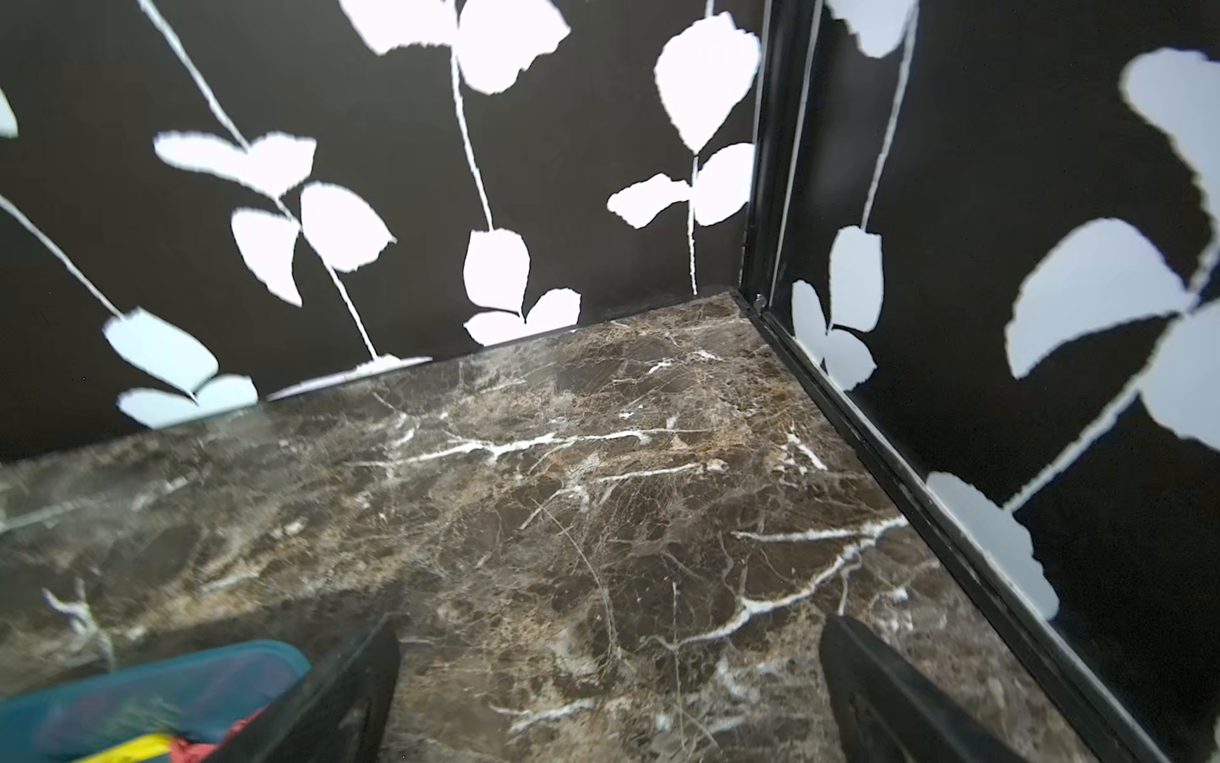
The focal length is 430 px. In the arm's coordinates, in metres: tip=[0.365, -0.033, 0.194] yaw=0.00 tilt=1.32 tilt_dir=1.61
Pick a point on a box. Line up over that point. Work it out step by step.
Box: at (166, 680)
Where the gripper would land: below the picture
Gap right in the picture ≈ -0.271 m
Gap up in the picture ≈ 0.041 m
Picture right, in the arm's axes = (cos(yaw), sin(yaw)) = (cos(0.00), sin(0.00)) = (1.000, 0.000)
Picture up, in the arm's axes = (-sin(yaw), cos(yaw)) = (0.000, 1.000)
Move = gap right × picture right + gap up × picture up = -0.271 × (1.000, 0.000) + 0.041 × (0.000, 1.000) = (-0.271, 0.041) m
Goal = tip + move = (0.365, -0.033) + (-0.271, 0.041) = (0.094, 0.008) m
Distance to move = √((-0.271)² + 0.041²) = 0.274 m
Lined up before the move (within 0.02 m)? 0.274 ≥ 0.02, so no
